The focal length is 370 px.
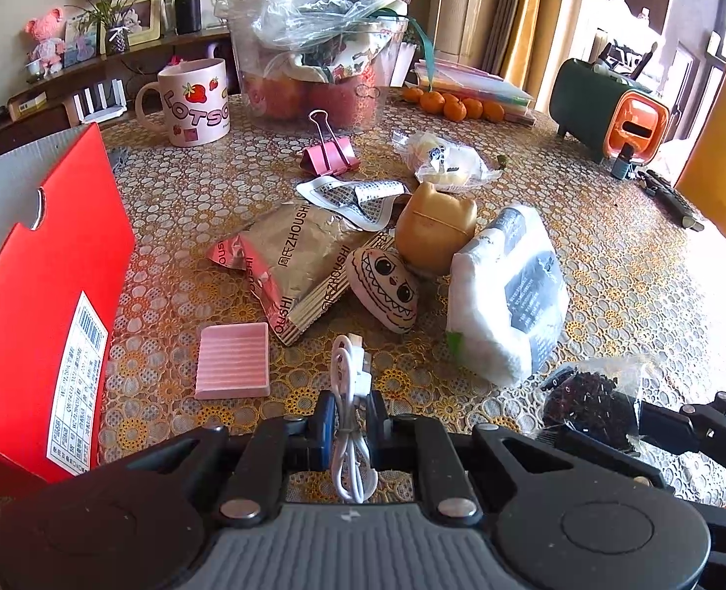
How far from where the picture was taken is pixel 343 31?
340 millimetres

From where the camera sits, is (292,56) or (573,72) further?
(573,72)

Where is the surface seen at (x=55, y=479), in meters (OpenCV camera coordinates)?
(-0.129, 0.076, 0.099)

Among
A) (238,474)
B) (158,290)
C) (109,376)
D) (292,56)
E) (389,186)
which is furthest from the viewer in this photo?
(292,56)

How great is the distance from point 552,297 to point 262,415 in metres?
0.178

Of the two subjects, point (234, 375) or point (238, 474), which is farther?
point (234, 375)

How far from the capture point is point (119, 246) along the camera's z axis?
21.8 cm

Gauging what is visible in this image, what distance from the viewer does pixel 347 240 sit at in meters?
0.227

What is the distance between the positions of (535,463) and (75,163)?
0.811ft

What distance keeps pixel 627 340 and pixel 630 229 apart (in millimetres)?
198

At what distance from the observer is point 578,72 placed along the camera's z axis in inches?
16.93

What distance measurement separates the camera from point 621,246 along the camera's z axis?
32.2 cm

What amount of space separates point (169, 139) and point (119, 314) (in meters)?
0.272

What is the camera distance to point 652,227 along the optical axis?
14.50 inches

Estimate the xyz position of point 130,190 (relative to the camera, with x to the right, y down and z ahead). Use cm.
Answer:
(-23.1, -10.8, 30.7)

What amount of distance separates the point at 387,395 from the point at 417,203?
0.342 ft

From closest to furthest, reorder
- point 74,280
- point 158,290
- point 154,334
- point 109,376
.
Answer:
point 74,280 → point 109,376 → point 154,334 → point 158,290

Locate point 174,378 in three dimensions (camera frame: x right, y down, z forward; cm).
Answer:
(-10.4, 4.5, 18.2)

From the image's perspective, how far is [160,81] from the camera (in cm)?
31.5

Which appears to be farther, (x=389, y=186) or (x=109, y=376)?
(x=389, y=186)

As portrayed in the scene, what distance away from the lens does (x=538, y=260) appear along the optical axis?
20.8 centimetres

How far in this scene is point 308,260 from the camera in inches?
8.47

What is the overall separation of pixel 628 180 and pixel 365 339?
53.8 cm
